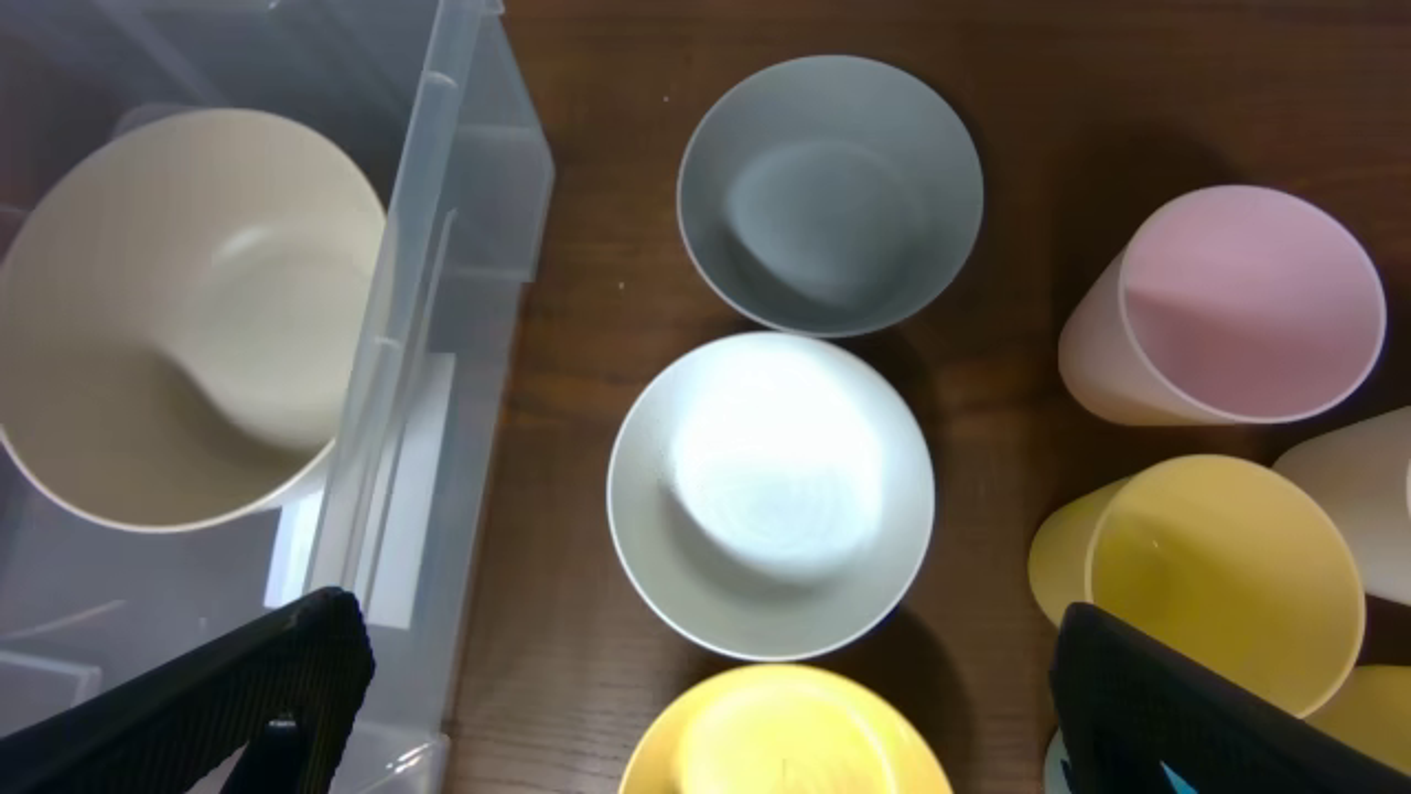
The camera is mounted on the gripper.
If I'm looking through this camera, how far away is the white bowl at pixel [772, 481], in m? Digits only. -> 0.304
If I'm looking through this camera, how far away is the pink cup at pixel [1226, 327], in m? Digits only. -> 0.273
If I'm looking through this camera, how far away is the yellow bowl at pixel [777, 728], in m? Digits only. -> 0.287
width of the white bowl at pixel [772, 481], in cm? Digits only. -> 11.8
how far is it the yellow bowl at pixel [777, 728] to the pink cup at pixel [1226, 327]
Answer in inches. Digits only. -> 9.3
